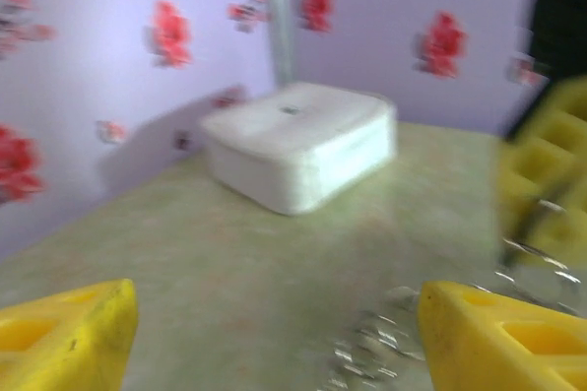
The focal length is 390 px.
Figure out whether the white box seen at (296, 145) lies left or right of the hand.
Right.
At what distance from the camera does the white box appear?
About 505 millimeters.
